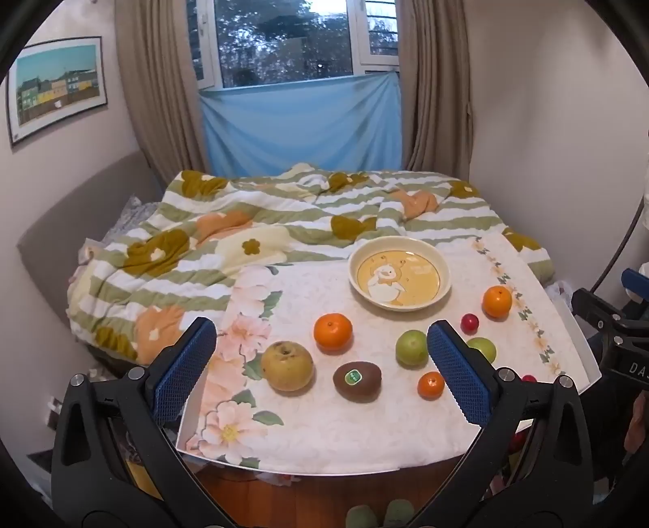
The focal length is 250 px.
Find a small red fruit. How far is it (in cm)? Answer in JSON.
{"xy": [469, 323], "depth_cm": 34.4}
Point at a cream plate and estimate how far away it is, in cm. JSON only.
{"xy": [400, 273], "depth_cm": 47.7}
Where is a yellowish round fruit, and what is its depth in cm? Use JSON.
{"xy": [287, 364], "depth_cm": 29.2}
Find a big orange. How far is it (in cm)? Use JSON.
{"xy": [332, 330], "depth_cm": 34.7}
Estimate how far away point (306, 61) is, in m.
1.253
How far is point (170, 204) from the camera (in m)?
1.038
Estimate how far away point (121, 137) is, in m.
1.109
